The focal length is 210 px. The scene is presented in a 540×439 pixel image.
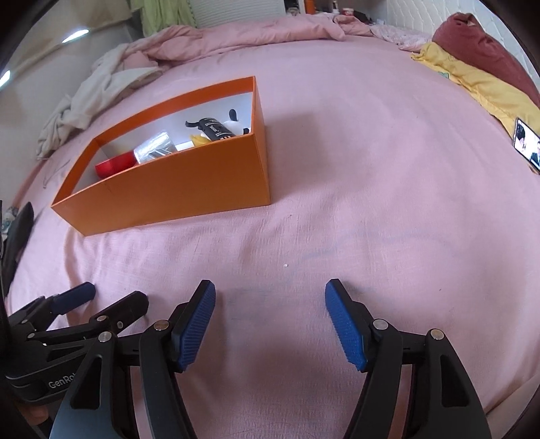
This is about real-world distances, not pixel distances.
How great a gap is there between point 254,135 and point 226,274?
9.2 cm

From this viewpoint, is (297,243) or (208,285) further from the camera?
(297,243)

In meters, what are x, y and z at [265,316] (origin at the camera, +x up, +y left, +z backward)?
(-0.054, 0.001, -0.116)

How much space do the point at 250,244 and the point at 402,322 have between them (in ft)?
0.379

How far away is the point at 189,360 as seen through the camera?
0.065 meters

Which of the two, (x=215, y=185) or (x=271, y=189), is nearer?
(x=215, y=185)

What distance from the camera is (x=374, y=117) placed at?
0.676 ft

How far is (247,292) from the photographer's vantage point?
0.127 metres

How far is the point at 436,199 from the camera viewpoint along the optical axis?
0.430 ft

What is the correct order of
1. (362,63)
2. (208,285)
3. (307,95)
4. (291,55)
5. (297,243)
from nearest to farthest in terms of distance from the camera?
(208,285) < (297,243) < (307,95) < (362,63) < (291,55)

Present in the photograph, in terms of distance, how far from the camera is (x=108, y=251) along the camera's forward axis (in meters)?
0.170

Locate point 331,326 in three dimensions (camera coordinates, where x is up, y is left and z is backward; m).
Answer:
(-0.057, -0.037, -0.105)

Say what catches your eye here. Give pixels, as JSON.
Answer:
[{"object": "maroon pillow", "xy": [486, 50]}, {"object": "yellow cloth", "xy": [472, 80]}]

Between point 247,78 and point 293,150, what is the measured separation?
0.098 meters

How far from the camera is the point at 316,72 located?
0.326 meters

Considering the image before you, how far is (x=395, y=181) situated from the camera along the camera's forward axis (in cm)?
14.9

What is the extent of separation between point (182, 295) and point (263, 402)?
9.1 centimetres

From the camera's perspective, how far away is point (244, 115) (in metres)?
0.214
